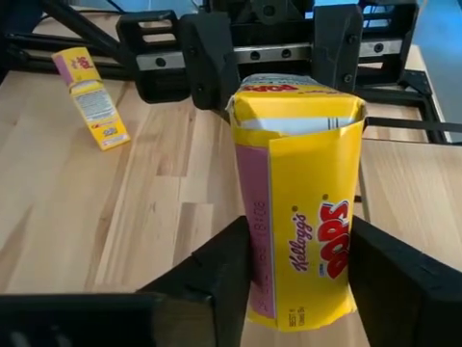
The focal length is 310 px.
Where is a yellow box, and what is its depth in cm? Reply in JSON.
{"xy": [74, 63], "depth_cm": 37.6}
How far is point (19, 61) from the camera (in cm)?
51.1
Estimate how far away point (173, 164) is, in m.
0.469
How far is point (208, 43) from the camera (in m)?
0.168
